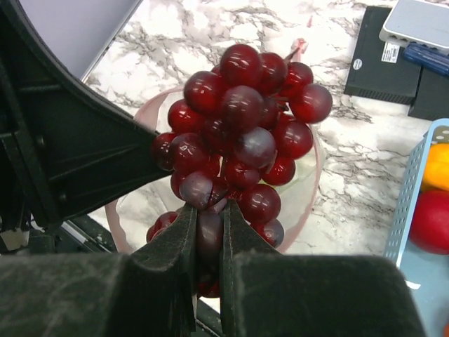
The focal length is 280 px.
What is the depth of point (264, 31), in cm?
52.5
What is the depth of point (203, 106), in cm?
12.6
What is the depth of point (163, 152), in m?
0.14
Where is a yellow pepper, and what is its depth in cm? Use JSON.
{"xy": [436, 179], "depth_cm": 34.5}
